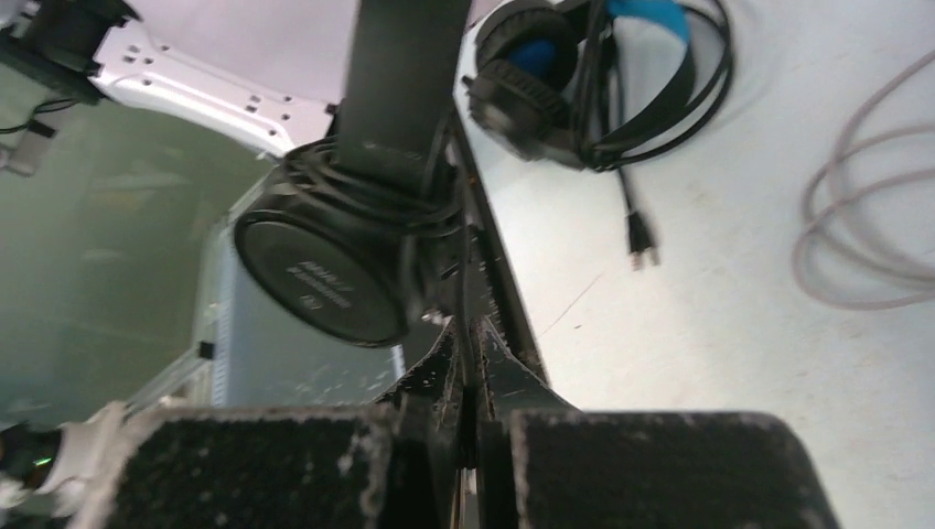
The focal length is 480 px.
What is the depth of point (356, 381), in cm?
51.8
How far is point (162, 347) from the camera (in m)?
1.54
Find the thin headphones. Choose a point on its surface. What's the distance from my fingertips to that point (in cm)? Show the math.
Where the fingertips would meet: at (469, 322), depth ≈ 14.9 cm
Thin headphones: at (534, 32), depth ≈ 41.7 cm
Ahead = object depth - fingertip depth = 41.7 - 14.9 = 26.8 cm
Right of the fingertips ≈ 5.6 cm
Down from the fingertips ≈ -22.3 cm
Straight-line distance = √(ahead² + right² + down²) = √(26.8² + 5.6² + (-22.3)²) = 35.3 cm
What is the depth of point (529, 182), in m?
0.47
